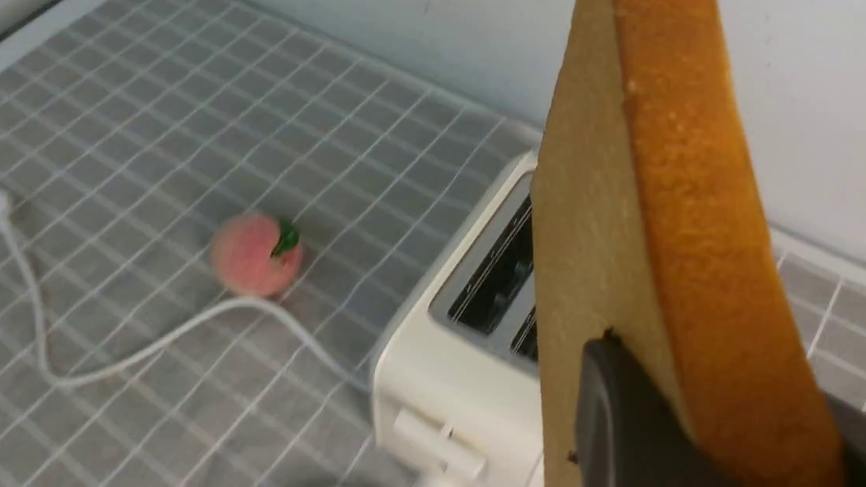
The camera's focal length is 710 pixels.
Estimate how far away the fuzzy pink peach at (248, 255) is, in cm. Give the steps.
True span: about 7.6 cm
Opposite edges: (211, 255), (302, 255)
Apparent span = 302 - 211 = 91 px
Depth = focal length * true span / apparent span = 710 * 7.6 / 91 = 59.3 cm
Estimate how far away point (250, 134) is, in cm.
75.8
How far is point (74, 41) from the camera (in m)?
0.89
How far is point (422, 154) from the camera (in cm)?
72.0
